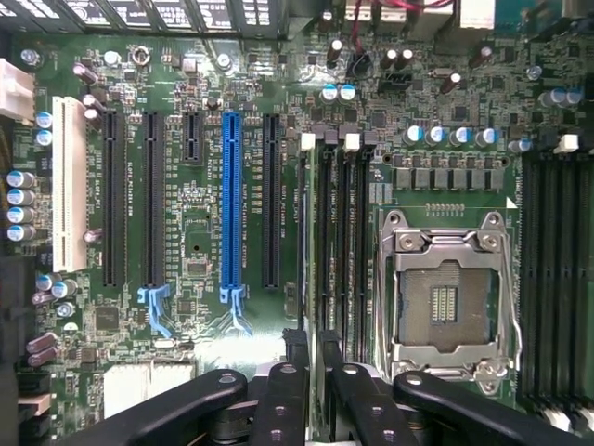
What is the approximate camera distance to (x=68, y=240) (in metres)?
0.177

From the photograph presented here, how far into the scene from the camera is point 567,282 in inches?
8.01

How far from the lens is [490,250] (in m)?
0.197

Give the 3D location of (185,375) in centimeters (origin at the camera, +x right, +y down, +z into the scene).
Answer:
(-5.8, 7.7, 18.9)

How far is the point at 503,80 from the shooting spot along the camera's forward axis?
0.660 feet

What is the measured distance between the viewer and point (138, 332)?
19.4cm

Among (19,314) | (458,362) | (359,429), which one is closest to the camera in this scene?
(359,429)

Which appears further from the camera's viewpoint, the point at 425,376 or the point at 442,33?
the point at 442,33

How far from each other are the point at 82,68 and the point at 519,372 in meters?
0.283

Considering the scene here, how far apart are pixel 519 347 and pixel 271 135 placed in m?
0.176

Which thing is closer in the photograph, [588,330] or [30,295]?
[30,295]

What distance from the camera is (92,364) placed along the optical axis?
0.192m

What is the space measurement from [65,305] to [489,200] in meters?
0.236

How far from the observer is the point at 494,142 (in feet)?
0.661

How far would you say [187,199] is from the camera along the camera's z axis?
0.194m

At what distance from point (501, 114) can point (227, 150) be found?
15.2cm

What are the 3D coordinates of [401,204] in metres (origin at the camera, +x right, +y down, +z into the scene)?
(0.057, -0.012, 0.199)
